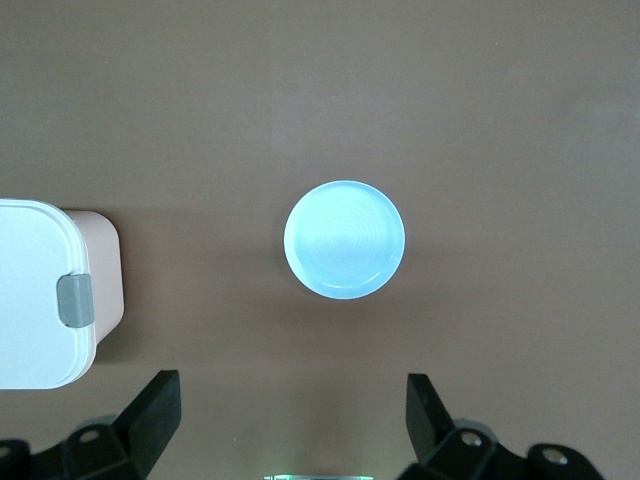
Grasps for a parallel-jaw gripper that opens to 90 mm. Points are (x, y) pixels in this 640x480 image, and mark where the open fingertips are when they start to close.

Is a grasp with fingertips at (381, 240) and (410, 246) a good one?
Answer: Yes

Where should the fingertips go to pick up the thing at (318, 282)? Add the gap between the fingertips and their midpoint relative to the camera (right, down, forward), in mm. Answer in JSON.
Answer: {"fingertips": [[351, 278], [352, 301]], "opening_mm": 39, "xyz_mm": [47, 77, 616]}

